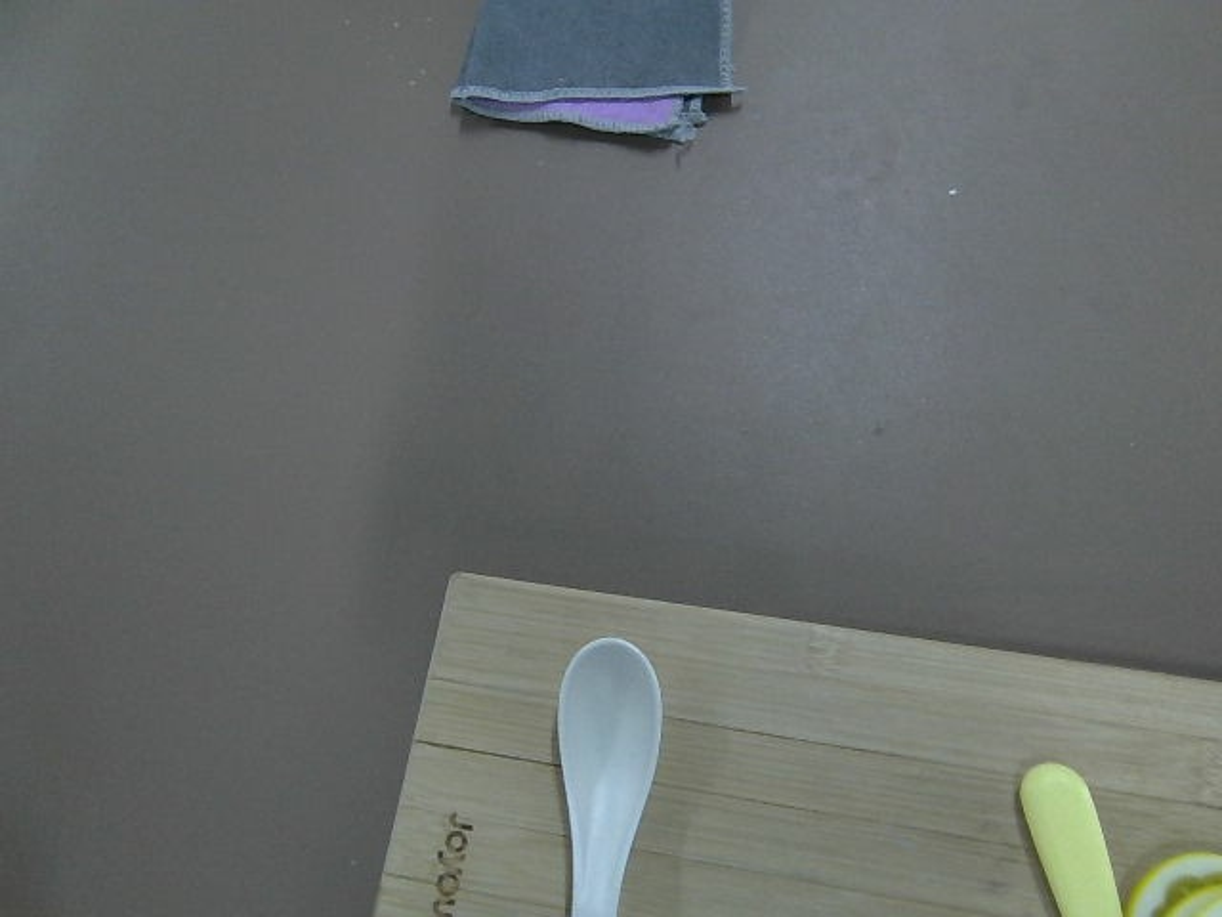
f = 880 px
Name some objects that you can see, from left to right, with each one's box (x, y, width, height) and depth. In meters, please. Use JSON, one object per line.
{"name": "wooden cutting board", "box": [376, 575, 846, 342], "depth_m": 0.308}
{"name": "gray cloth", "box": [451, 0, 286, 139], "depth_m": 0.432}
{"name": "white spoon", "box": [558, 638, 105, 279], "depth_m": 0.306}
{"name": "yellow knife handle", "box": [1020, 762, 103, 155], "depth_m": 0.287}

